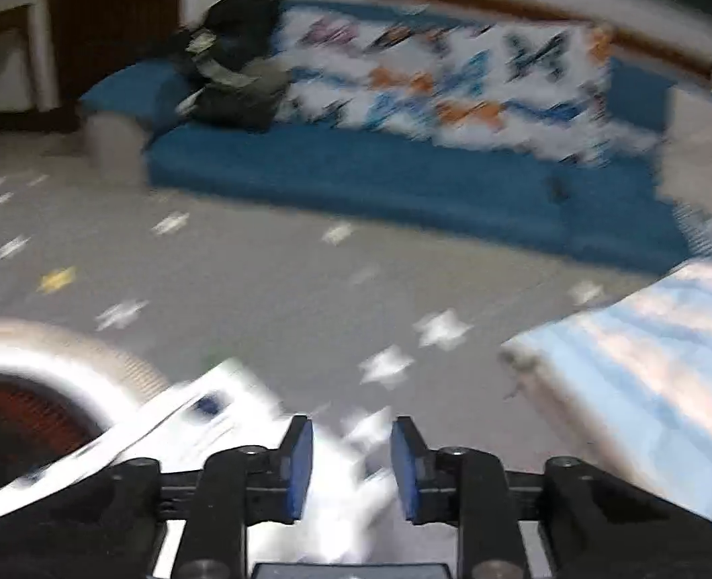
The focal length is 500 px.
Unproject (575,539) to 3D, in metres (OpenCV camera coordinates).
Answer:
(0.034, 0.038, 0.065)

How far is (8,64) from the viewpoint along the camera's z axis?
83.07 inches

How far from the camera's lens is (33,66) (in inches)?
82.49

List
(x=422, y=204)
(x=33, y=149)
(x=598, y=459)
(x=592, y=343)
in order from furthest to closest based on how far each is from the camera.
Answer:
(x=33, y=149) > (x=422, y=204) > (x=592, y=343) > (x=598, y=459)

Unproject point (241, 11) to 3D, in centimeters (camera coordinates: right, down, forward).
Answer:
(-40.1, -98.5, 153.8)

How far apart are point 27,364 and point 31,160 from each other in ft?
7.92

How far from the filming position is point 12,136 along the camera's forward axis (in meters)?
2.34

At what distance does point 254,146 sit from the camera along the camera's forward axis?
4.249 feet

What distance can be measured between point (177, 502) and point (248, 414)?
0.16 m

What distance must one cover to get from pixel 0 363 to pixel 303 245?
0.756 feet

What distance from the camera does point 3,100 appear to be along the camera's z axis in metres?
2.27

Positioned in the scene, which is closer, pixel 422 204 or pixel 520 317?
pixel 520 317

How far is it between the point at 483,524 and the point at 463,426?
0.627ft

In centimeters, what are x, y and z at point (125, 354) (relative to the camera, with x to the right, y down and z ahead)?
(-13.5, 3.7, 26.9)

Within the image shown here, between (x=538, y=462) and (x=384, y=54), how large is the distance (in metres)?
1.53

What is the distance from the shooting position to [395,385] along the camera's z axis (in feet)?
0.88

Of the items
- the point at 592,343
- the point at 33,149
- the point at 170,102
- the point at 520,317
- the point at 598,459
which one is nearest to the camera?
the point at 598,459

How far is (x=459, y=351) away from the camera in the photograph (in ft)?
0.96

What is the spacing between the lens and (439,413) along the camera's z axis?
0.839ft

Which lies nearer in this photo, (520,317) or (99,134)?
(520,317)

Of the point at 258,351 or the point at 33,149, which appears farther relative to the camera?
the point at 33,149

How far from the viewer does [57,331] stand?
10.97 inches

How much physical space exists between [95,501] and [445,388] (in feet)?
0.72
